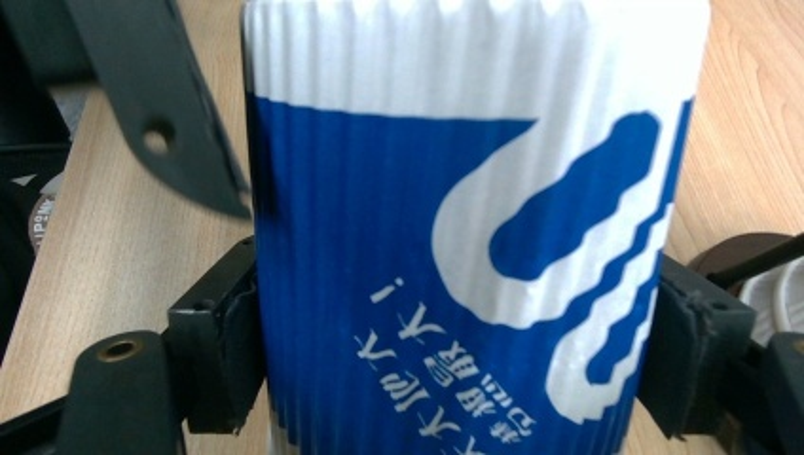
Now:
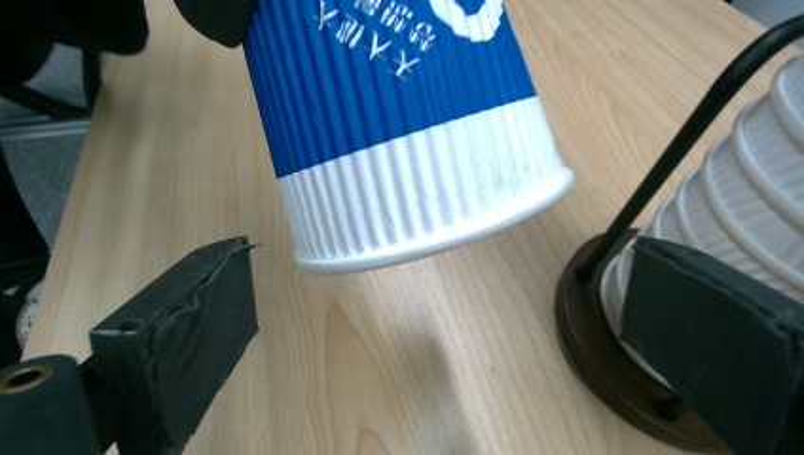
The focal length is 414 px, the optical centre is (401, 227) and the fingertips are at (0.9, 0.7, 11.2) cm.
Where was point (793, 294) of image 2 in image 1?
out of view
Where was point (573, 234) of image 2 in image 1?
[697, 224]
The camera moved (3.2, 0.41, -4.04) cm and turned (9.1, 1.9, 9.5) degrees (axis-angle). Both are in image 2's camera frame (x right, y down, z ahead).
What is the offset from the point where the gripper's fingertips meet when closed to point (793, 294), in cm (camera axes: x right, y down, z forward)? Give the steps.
Same point in image 1: out of view, so can't triangulate
Depth ~ 11.0 cm
Right of the camera = (x - centre x) * depth / focal length = (793 - 401) * 11.0 / 414 = 10.4 cm
Down from the camera = (y - centre y) * depth / focal length = (294 - 227) * 11.0 / 414 = 1.8 cm
From the fingertips = (right, down, depth) - fingertips = (10.4, 1.8, 11.0) - (0.9, 0.7, 11.2) = (9.5, 1.1, -0.2) cm
Is that point where the fingertips would close? no
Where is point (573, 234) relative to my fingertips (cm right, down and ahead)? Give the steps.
Same point in image 1: (697, 224)
Lens distortion: small
With the camera's turn undone = (697, 224) rotated by (-9.1, -1.9, -9.5) degrees = (678, 242)
Disparity in x = 678 - 573 = 105 px
Pixels from centre = 678 - 401 = 277 px
Depth = (focal length * move right - pixels from centre * move ahead) / disparity = (414 * 3.2 - 277 * (-4.04)) / 105 = (1324.8 - (-1119.08)) / 105 = 2443.88 / 105 = 23.3 cm
Right of the camera = (x - centre x) * depth / focal length = (573 - 401) * 23.3 / 414 = 9.7 cm
Down from the camera = (y - centre y) * depth / focal length = (234 - 227) * 23.3 / 414 = 0.4 cm
From the fingertips = (right, down, depth) - fingertips = (9.7, 0.4, 23.3) - (0.9, 0.7, 11.2) = (8.8, -0.3, 12.1) cm
Is that point where the fingertips would close? no
